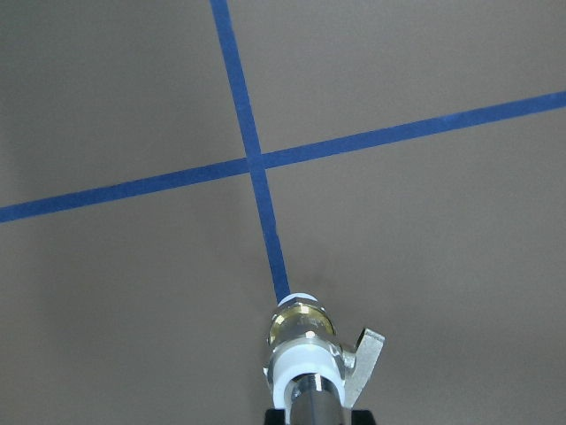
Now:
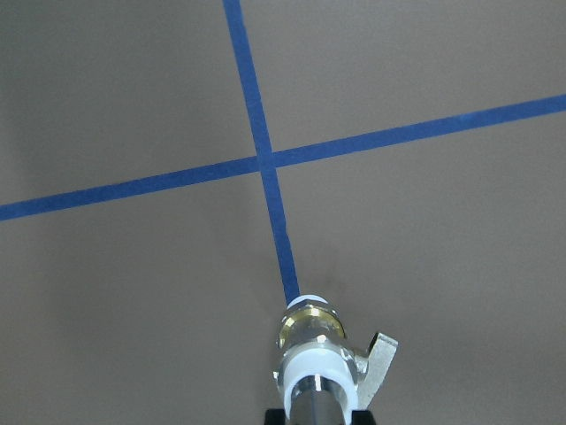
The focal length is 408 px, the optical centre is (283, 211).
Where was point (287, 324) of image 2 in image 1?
[278, 322]
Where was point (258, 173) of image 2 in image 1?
[248, 174]
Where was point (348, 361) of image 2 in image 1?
[335, 357]
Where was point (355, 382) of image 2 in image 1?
[342, 377]
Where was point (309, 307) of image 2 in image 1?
[299, 305]
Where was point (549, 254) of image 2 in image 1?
[532, 250]
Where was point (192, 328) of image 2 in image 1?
[184, 328]
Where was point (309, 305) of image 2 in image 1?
[298, 303]
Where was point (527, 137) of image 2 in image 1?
[509, 137]
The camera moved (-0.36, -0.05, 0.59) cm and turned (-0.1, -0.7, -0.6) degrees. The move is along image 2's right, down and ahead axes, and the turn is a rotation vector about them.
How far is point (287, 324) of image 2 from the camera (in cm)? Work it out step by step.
Match in image 1: (278, 322)
Lens distortion: small
Without the rotation = (278, 322) rotated by (0.1, 0.7, 0.6) degrees = (282, 321)
Shift in x = 282 - 287 = -5 px, too small to triangulate
Depth ~ 22.9 cm
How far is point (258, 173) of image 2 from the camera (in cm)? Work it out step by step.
Match in image 1: (248, 174)
Lens distortion: small
Without the rotation = (248, 174) rotated by (0.1, 0.7, 0.6) degrees = (253, 173)
Shift in x = 253 - 258 = -5 px, too small to triangulate
Depth ~ 26.0 cm
